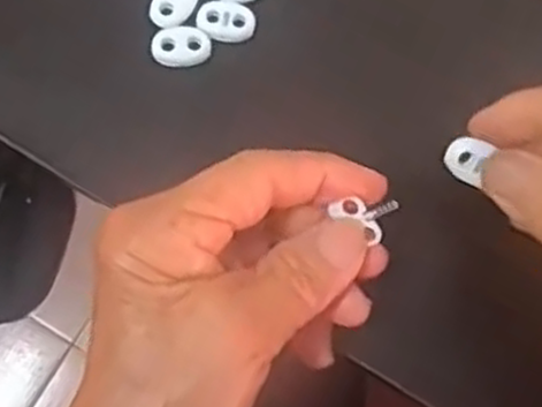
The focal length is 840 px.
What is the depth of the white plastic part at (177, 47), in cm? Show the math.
Edges: (150, 47), (212, 47)
Real size ~ 2.4 cm
Apparent size = 212 - 150 = 62 px
Distance from the camera = focal length * real size / apparent size = 840 * 2.4 / 62 = 32.5 cm
